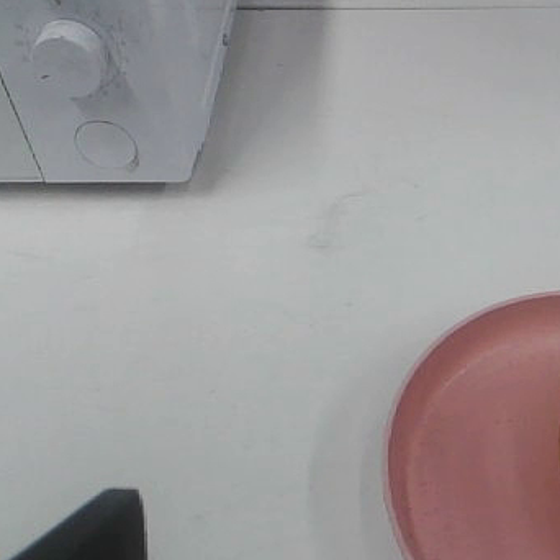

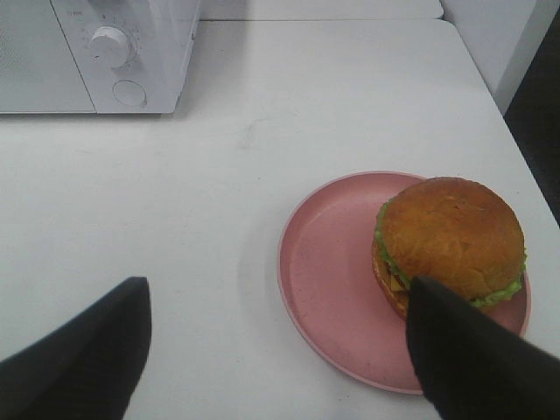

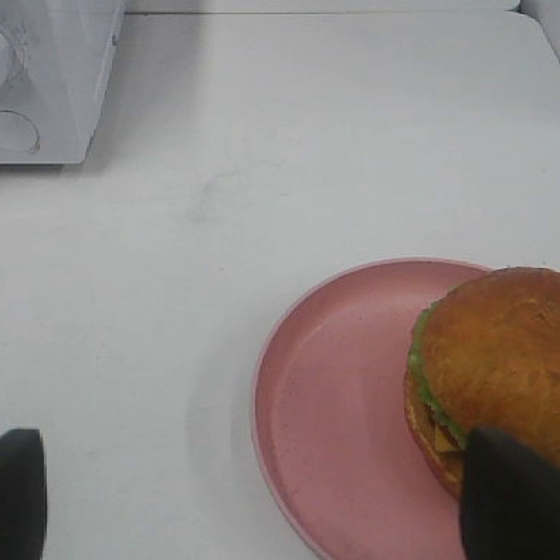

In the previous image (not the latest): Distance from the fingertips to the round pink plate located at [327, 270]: 10.7 inches.
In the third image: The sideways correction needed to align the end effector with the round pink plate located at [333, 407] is 1.9 inches to the right.
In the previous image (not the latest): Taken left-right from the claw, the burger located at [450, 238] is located 4.7 inches to the right.
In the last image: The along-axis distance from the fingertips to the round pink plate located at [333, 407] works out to 9.4 inches.
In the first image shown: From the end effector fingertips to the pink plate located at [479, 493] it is 10.5 inches.
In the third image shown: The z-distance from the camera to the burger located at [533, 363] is 11.7 inches.
